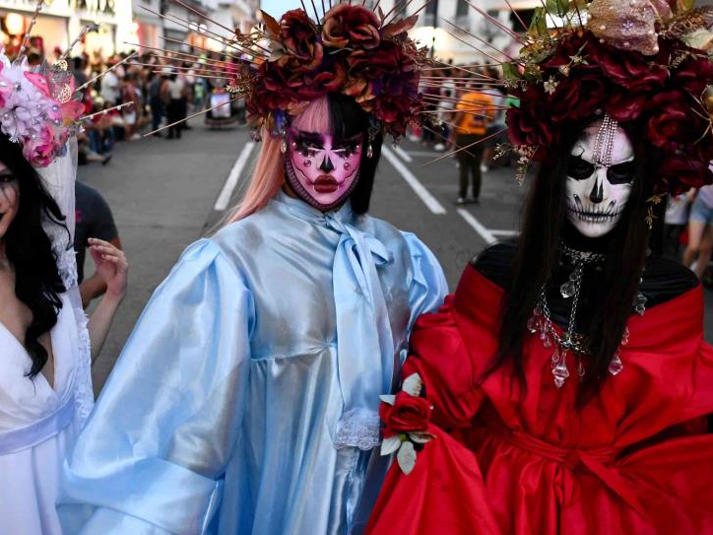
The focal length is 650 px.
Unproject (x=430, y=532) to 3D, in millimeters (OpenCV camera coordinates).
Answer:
(176, 637, 1610)

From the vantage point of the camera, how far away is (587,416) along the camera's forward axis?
1.71 m

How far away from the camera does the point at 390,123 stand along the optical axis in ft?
6.51

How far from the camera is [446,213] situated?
9.46 metres

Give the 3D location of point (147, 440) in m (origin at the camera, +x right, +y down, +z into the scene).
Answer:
(-0.56, 0.46, 1.70)

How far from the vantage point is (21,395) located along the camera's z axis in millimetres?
1779

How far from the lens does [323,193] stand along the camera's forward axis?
1.92m

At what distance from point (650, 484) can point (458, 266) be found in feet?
17.4

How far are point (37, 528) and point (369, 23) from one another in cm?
175

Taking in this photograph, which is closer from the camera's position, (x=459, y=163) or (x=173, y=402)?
(x=173, y=402)

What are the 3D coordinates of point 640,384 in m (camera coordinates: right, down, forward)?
(0.69, 0.29, 1.68)

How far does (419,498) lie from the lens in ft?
5.31

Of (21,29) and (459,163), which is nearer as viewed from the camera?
(459,163)

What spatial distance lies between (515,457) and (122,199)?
8.84m

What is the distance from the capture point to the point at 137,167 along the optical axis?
12261mm

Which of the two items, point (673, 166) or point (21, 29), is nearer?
point (673, 166)

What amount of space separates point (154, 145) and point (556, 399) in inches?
592

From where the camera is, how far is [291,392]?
1818 millimetres

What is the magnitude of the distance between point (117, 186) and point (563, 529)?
32.9 ft

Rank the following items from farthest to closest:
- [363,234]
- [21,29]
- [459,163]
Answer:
[21,29]
[459,163]
[363,234]

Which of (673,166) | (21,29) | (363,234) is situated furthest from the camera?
(21,29)

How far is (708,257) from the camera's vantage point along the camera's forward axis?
22.1 feet

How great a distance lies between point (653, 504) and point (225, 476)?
3.65 ft
